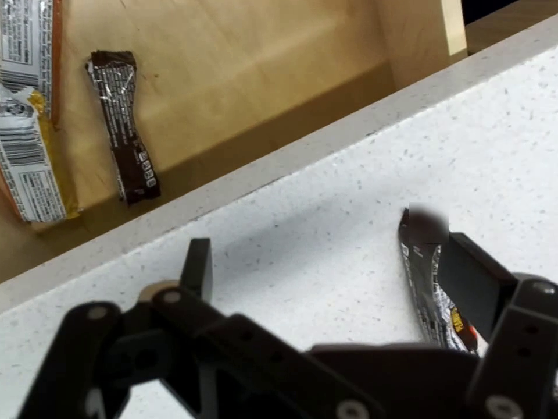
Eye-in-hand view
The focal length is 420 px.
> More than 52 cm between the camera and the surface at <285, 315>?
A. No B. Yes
A.
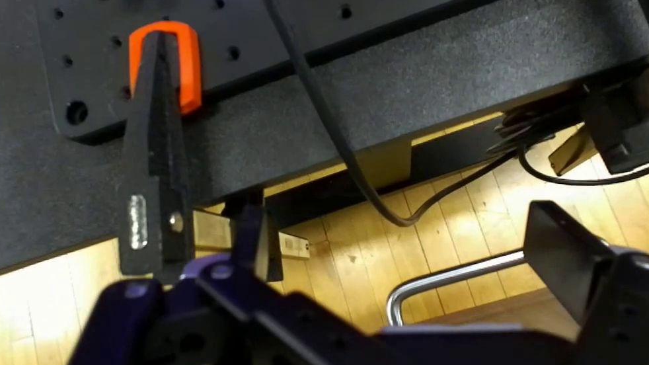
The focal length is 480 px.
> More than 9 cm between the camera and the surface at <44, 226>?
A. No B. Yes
B.
